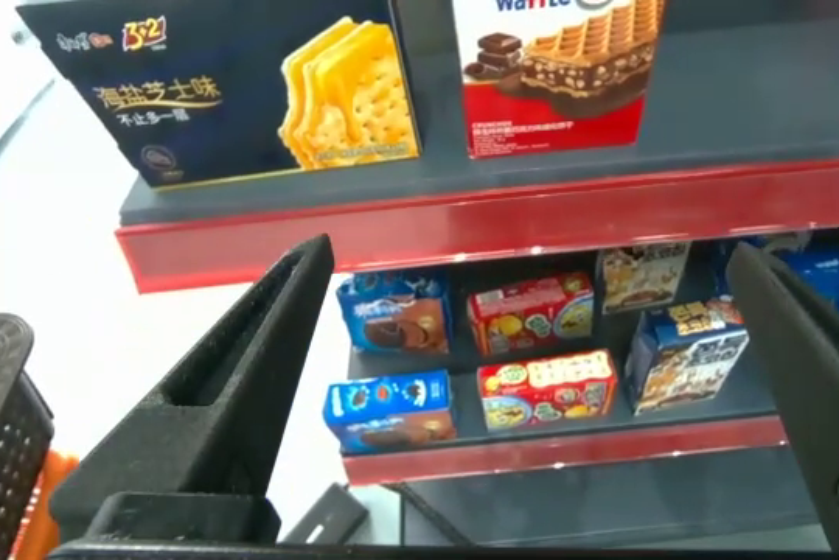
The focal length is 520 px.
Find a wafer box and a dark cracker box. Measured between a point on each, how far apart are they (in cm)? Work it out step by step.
Wafer box: pixel (560, 70), depth: about 24.8 cm
Dark cracker box: pixel (258, 86), depth: about 25.0 cm
Difference in the image plane: about 14.7 cm
Depth difference = 25.0 - 24.8 = 0.2 cm
Total distance = sqrt(difference in the image plane^2 + depth difference^2) = sqrt(14.7^2 + 0.2^2) = 14.7 cm
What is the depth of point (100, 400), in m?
1.222
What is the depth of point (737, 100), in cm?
31.7
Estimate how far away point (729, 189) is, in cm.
28.6
